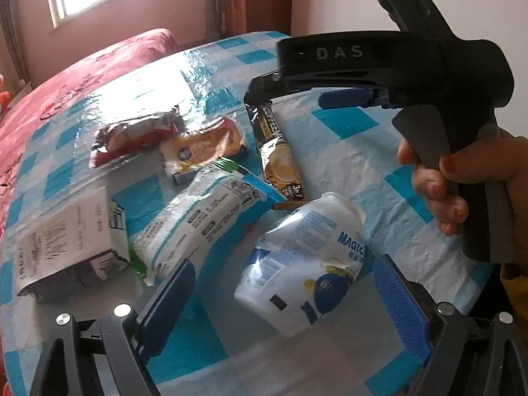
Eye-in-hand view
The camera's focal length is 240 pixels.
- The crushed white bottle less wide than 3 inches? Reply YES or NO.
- YES
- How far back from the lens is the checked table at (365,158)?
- 8.2 inches
